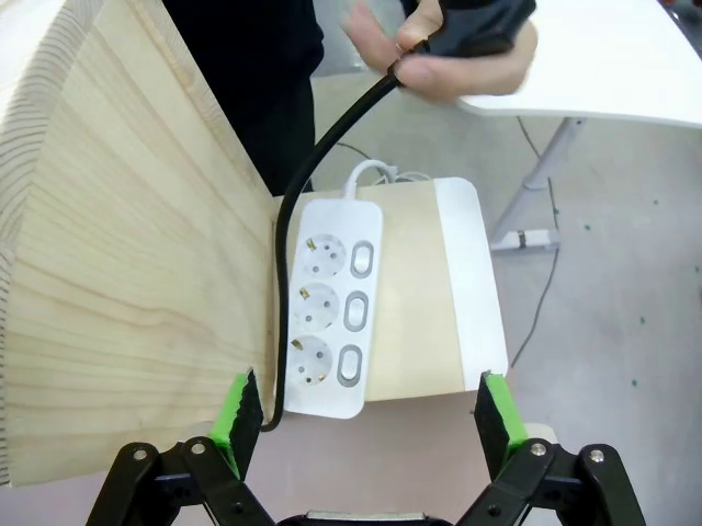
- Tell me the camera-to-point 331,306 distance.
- Point 331,306 has a depth from the camera of 30.9 cm.
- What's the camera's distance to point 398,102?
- Point 398,102 sits 156.7 cm from the camera.
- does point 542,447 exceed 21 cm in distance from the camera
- No.
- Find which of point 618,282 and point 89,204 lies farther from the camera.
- In this photo, of point 618,282 and point 89,204, the more distant one is point 618,282.
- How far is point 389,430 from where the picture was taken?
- Looking through the camera, point 389,430 is about 36.1 cm away.
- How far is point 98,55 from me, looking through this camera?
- Seen from the camera, point 98,55 lies at a depth of 10.8 cm.
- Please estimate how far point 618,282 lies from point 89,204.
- Point 618,282 and point 89,204 are 159.3 cm apart.
